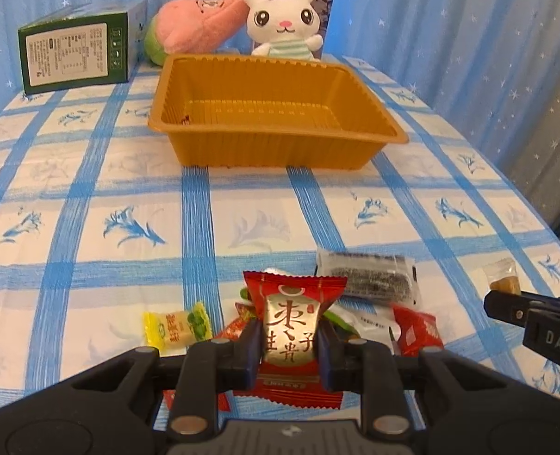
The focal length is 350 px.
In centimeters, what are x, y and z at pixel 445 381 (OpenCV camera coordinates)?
(4.0, 3.7, 7.1)

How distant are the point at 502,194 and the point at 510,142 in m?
0.74

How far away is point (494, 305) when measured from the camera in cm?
19.4

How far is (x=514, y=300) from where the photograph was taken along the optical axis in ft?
0.57

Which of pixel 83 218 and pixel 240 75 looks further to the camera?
pixel 240 75

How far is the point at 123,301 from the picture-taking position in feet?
0.77

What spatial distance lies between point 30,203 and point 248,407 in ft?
0.95

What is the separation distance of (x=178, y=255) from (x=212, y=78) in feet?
0.96

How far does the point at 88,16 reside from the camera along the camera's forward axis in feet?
1.35

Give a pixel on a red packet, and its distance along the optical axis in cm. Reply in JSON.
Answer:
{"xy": [290, 319], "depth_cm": 14.5}

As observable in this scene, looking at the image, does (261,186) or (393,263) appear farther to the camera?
(261,186)

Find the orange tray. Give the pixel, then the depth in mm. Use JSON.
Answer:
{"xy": [276, 111], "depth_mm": 475}

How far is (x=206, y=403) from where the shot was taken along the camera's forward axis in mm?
66

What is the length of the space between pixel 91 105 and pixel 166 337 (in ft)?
1.31

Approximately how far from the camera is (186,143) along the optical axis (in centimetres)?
32.4

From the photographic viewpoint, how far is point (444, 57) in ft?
2.53

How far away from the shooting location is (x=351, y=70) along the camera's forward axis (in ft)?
1.55

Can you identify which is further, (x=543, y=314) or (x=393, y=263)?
(x=393, y=263)

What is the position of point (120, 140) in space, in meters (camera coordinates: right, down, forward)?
(-0.196, -0.108, 0.382)
